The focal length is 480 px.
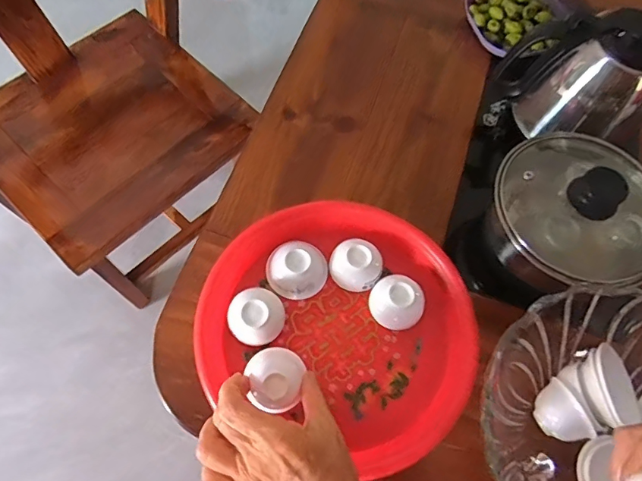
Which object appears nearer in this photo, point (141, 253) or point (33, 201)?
point (33, 201)

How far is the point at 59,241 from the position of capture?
0.853 m

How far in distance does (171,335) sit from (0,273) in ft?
3.282

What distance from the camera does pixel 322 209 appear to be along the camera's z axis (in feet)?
1.657

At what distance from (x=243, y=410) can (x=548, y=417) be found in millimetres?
250

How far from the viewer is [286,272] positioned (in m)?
0.470

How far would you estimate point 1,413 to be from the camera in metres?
1.096

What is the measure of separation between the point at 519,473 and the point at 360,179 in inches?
13.03

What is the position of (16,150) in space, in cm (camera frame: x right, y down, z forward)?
(-59.7, -17.6, 94.2)

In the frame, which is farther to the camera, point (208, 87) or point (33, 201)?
point (208, 87)

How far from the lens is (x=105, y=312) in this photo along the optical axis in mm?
1133

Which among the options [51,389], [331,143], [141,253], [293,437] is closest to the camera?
[293,437]

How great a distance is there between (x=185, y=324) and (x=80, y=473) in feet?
2.690

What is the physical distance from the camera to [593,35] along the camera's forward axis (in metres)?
0.461

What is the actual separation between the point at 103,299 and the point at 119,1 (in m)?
1.102

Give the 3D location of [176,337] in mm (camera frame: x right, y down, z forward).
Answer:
(-140, 94, 465)

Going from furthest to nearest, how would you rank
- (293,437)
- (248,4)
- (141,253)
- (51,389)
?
(248,4), (141,253), (51,389), (293,437)

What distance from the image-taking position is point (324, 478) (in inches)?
12.81

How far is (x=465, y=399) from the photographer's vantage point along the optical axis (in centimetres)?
42.8

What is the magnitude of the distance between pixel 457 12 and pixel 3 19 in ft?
2.688

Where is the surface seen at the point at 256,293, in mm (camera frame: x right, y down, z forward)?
(-60, 50, 449)

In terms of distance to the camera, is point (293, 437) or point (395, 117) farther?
point (395, 117)

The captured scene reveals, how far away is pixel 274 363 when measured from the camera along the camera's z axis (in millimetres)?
397
